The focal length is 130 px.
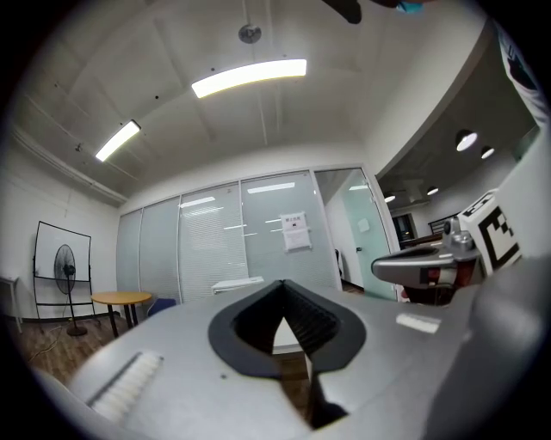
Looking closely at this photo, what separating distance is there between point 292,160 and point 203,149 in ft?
5.680

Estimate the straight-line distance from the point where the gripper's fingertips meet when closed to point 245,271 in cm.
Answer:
156.8

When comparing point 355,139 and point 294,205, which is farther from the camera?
point 355,139

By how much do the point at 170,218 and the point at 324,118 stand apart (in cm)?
339.1

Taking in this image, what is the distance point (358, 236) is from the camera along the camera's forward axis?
2.186 metres

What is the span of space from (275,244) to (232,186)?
107.1 centimetres

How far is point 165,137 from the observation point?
1841mm

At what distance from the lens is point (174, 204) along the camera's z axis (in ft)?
6.160

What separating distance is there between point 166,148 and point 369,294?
4996 mm

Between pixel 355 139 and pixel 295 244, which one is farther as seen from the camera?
pixel 355 139

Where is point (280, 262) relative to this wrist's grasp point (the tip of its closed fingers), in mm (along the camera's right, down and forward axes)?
(41, 488, 1406)

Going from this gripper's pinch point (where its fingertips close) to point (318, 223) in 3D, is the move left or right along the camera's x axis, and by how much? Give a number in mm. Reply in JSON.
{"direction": "right", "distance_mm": 544}

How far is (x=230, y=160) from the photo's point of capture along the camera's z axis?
2.013 metres

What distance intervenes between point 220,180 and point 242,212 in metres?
0.682

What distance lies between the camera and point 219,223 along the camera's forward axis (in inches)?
67.43

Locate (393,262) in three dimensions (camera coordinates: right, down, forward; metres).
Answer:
(0.140, 0.053, 0.119)

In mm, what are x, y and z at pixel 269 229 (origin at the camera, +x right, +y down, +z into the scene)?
(-80, 152, 1638)

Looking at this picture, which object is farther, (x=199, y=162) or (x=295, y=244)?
(x=199, y=162)

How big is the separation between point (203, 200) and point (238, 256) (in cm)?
103.0

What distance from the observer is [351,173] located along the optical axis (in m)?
1.933

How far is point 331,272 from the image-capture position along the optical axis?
4.708 ft

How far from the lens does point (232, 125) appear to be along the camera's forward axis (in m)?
2.008

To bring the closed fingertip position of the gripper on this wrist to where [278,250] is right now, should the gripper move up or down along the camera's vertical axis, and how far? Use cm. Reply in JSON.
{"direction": "down", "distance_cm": 34.7}

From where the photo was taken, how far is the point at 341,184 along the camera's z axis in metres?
2.240

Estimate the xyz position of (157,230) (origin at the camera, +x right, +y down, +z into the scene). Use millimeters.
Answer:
(-2039, 219, 1752)
